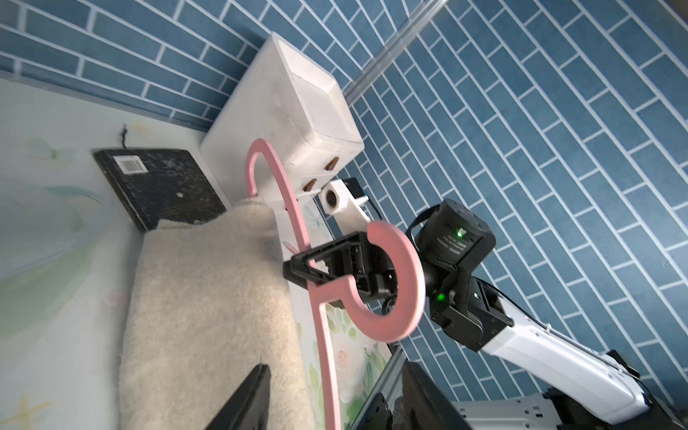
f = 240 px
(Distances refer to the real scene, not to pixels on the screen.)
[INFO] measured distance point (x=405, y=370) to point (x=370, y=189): 29.0 inches
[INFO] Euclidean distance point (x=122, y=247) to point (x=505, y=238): 30.6 inches
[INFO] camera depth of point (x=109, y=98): 17.9 inches
